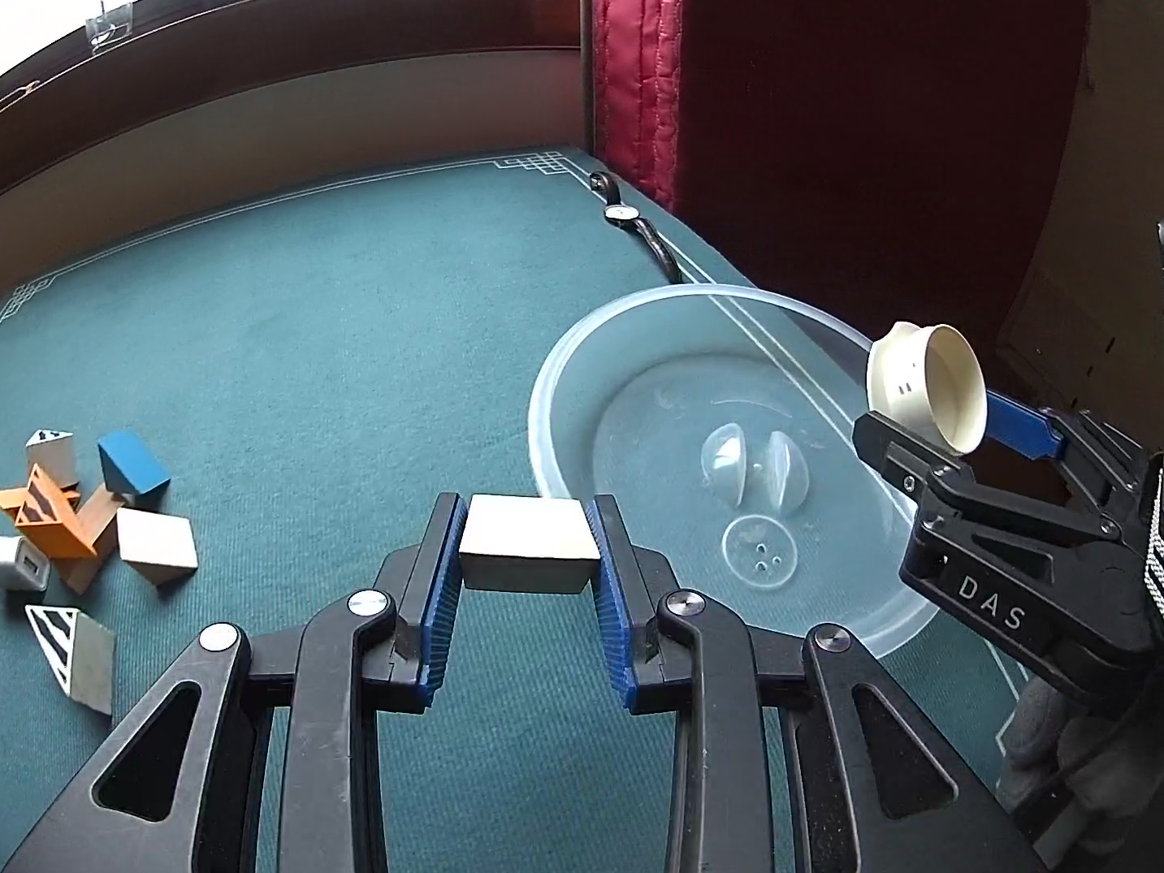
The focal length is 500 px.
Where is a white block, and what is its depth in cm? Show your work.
Location: (528, 542)
Opposite edges: (461, 541), (597, 548)
Span in the image = sqrt((597 - 461)^2 + (548 - 541)^2) = 136 px
Real span: about 2.8 cm
Distance = focal length * real span / span in the image = 500 * 2.8 / 136 = 10.3 cm
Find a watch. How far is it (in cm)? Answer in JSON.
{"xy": [620, 213], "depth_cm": 41.8}
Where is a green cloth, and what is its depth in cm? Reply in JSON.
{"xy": [319, 331], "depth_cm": 30.4}
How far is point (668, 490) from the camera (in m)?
0.221
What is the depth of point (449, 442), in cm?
24.1
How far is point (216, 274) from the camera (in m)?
0.363
